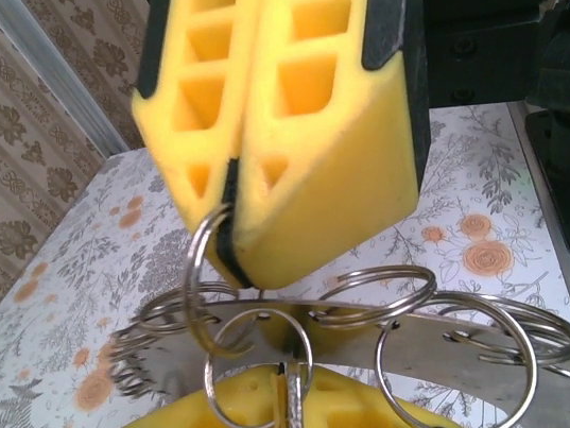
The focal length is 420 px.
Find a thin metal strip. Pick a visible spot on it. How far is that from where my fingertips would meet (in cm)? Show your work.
Where the fingertips would meet: at (287, 384), depth ≈ 9.4 cm
Thin metal strip: at (34, 35), depth ≈ 72.6 cm
Ahead = object depth - fingertip depth = 72.6 - 9.4 = 63.2 cm
Right of the fingertips ≈ -43.7 cm
Down from the fingertips ≈ -38.5 cm
Straight-line distance = √(ahead² + right² + down²) = √(63.2² + (-43.7)² + (-38.5)²) = 85.9 cm
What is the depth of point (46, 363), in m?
0.476
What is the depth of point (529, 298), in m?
0.321
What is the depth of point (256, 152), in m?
0.063
